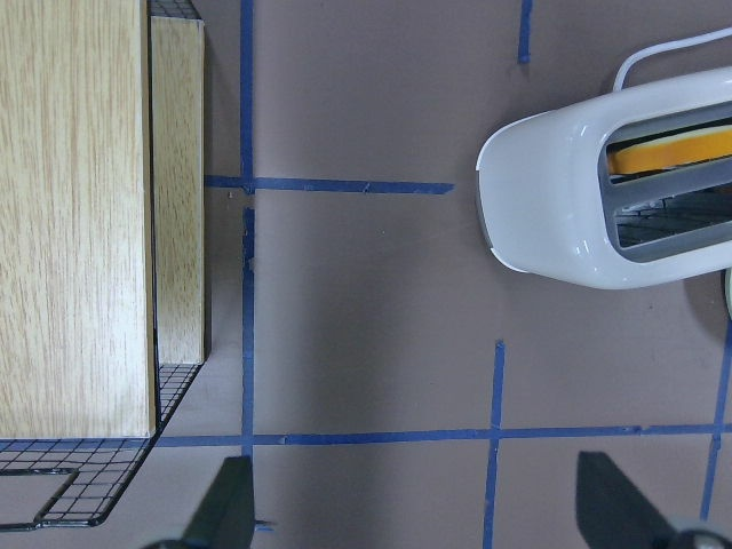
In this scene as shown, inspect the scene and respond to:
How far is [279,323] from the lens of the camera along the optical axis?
0.48 metres

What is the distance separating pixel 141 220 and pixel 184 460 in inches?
11.53

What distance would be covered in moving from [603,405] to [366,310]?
26.2 centimetres

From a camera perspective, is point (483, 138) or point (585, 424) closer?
point (483, 138)

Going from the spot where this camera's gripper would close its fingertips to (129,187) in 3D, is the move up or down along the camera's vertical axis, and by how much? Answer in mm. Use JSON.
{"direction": "up", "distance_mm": 105}

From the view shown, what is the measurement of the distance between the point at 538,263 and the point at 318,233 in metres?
0.19

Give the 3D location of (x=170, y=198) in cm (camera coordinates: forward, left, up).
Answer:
(44.4, 16.6, 6.6)

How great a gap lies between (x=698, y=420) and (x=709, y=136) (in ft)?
1.14

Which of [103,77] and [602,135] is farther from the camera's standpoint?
[602,135]

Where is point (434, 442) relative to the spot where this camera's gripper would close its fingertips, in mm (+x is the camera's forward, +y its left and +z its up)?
(359, -51, -105)

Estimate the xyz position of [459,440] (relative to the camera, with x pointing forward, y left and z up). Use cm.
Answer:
(52.3, -8.9, -16.2)

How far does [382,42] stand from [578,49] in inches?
7.06

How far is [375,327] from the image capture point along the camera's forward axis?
1.629 ft

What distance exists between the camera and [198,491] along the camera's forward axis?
49.8cm

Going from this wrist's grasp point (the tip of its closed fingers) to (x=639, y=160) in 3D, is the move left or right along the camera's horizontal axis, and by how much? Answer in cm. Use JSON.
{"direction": "right", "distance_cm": 16.1}

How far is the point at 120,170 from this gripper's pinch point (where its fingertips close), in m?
0.22

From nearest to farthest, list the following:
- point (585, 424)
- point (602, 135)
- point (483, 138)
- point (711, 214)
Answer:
point (602, 135)
point (711, 214)
point (483, 138)
point (585, 424)

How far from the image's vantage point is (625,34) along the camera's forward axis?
48.4 cm

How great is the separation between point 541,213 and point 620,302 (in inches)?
8.72

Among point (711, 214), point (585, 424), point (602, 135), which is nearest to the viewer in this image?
point (602, 135)

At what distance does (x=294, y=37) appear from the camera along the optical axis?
45.1cm

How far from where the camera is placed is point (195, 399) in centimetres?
48.5

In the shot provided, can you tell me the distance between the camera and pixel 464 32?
0.47 metres

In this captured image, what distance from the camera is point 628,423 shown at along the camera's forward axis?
1.779 feet

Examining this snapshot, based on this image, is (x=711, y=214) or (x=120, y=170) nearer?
(x=120, y=170)

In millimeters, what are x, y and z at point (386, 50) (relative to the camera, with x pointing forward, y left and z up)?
(462, -15, 197)

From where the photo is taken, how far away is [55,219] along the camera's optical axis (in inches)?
11.05
